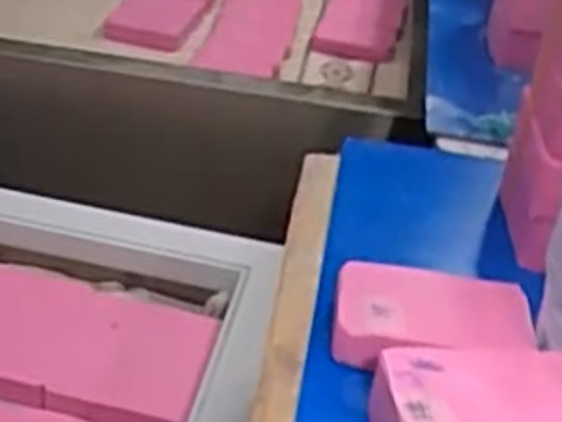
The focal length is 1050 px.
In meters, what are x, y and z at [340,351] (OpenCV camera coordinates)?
(0.022, 0.052, 0.394)

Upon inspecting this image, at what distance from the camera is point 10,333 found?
25.51 inches

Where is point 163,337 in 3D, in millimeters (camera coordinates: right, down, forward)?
(-75, 80, 669)

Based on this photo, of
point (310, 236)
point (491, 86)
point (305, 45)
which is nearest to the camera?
point (310, 236)

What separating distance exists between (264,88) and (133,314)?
0.21 meters

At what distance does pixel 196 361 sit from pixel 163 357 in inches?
0.85

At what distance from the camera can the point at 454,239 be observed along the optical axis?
492 millimetres

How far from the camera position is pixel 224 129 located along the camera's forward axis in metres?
0.82

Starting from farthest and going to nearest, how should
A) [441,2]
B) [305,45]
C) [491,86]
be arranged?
[305,45]
[441,2]
[491,86]

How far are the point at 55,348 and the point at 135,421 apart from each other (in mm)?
77

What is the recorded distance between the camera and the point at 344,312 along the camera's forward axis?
1.288 feet

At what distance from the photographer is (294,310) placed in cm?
42.2

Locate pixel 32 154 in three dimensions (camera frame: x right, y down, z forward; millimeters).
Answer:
(-211, -49, 883)

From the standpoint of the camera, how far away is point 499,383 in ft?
1.17

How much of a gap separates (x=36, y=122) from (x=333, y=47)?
27.7 centimetres

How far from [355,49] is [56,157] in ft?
0.94

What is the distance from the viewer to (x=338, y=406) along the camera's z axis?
1.252 feet

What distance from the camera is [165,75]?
792 mm

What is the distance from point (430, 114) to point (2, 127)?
41.9cm

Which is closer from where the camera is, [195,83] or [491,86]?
[491,86]

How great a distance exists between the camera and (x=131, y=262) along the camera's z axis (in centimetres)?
72.1

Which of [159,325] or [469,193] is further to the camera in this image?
[159,325]

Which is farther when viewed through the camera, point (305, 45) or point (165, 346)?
point (305, 45)
